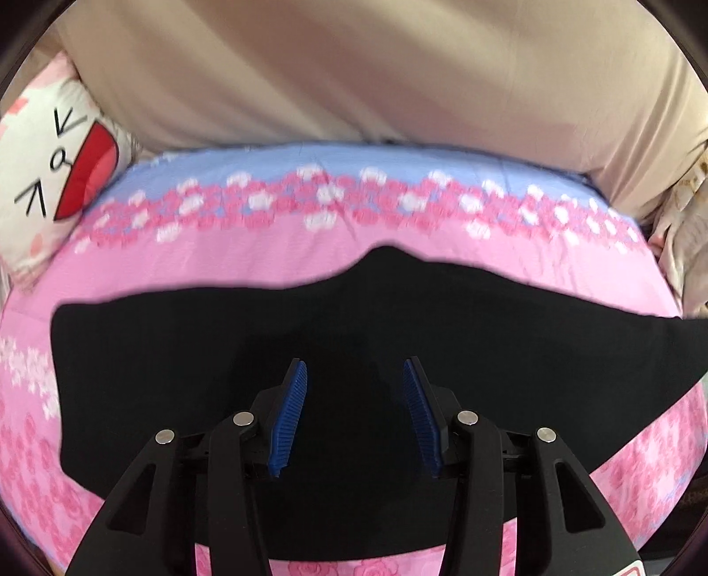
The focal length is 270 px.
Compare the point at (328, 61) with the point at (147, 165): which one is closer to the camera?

the point at (328, 61)

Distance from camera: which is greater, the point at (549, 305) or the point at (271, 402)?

the point at (549, 305)

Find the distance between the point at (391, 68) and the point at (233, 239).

272 mm

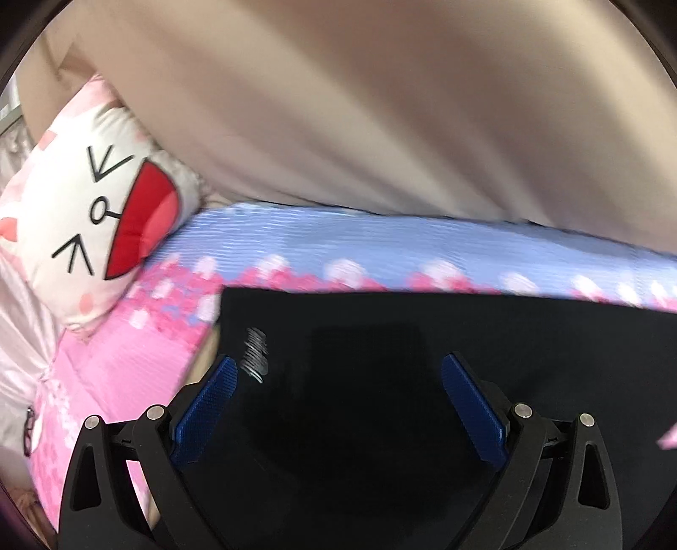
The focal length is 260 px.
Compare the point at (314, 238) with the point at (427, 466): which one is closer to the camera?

the point at (427, 466)

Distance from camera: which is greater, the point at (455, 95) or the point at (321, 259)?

the point at (321, 259)

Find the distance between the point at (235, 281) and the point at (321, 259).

105 mm

